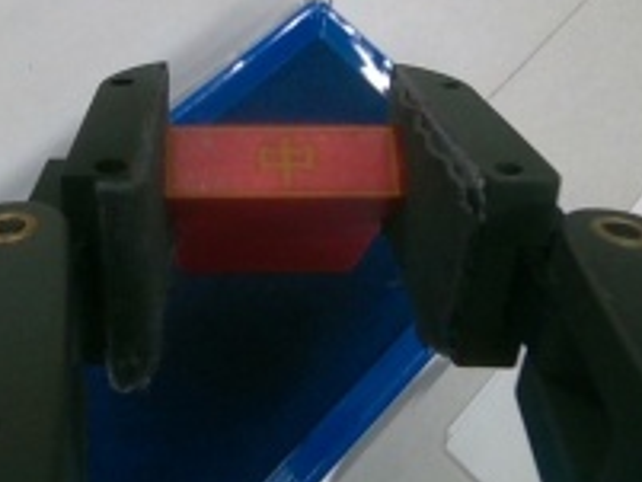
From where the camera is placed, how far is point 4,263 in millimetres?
67

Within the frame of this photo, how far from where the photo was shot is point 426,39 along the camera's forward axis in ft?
0.67

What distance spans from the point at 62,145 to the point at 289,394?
8.5cm

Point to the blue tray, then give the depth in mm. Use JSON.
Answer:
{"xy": [257, 445], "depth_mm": 144}

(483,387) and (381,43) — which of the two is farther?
(381,43)

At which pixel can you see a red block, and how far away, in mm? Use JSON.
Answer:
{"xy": [282, 189], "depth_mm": 101}

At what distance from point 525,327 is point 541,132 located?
12.5 cm

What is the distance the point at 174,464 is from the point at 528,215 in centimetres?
9.0

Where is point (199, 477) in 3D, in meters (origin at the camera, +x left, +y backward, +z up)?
(0.024, -0.139, -0.047)

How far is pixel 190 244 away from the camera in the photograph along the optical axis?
0.11 meters

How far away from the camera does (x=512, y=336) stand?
0.09m

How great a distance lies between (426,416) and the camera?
16.8cm

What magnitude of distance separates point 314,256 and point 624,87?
135 mm

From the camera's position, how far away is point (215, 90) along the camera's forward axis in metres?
0.16

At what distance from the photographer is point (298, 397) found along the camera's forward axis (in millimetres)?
148

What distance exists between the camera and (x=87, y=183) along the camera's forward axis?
0.252 ft

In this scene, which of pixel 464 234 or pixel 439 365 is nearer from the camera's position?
pixel 464 234

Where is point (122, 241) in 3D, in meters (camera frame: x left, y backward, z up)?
(0.023, -0.079, 0.000)

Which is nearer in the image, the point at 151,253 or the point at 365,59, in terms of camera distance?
the point at 151,253
